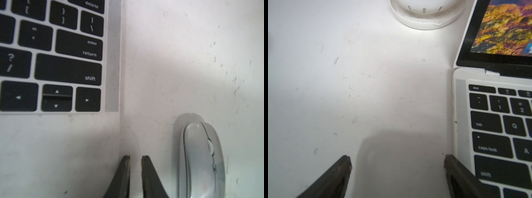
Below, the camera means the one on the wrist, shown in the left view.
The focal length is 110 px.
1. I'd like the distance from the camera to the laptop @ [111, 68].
93mm
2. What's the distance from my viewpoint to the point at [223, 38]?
172mm
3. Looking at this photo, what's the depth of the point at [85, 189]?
80mm
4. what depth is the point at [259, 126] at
200mm
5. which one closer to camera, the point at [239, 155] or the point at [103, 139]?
the point at [103, 139]
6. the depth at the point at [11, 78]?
67mm
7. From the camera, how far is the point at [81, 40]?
83mm
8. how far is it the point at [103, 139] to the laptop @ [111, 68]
53mm
